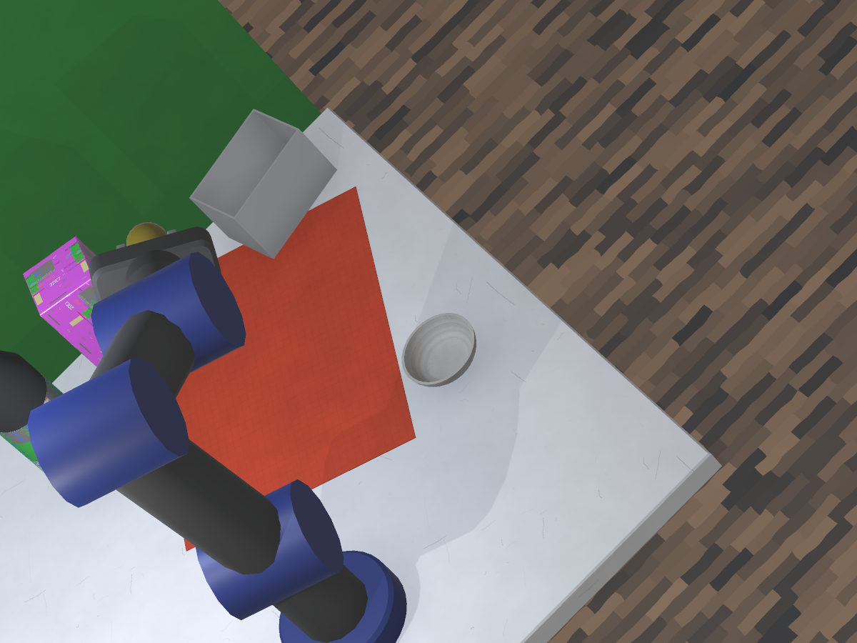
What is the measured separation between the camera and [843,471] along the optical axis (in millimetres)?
4258

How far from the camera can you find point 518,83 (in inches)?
189.90

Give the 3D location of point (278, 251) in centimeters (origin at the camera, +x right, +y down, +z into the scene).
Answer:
(-16.3, -7.5, 399.2)

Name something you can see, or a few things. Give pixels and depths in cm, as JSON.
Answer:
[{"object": "bowl", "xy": [439, 350], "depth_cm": 380.5}]

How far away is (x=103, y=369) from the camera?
3345 millimetres

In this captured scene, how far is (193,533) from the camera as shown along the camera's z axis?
343.4cm

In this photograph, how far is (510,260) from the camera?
467.3cm

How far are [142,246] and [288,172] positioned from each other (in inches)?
16.31

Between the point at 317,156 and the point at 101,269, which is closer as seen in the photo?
the point at 101,269

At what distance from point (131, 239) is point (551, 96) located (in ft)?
4.093

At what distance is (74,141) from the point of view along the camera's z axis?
435.0cm

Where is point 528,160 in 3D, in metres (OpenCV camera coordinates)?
(0.128, -0.207, 4.745)

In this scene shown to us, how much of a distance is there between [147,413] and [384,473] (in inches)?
21.00

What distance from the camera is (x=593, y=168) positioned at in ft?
15.368

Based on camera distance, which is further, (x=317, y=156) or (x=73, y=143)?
(x=73, y=143)

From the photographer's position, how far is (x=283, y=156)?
3950 millimetres

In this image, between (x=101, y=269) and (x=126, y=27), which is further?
(x=126, y=27)

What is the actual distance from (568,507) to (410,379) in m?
0.249
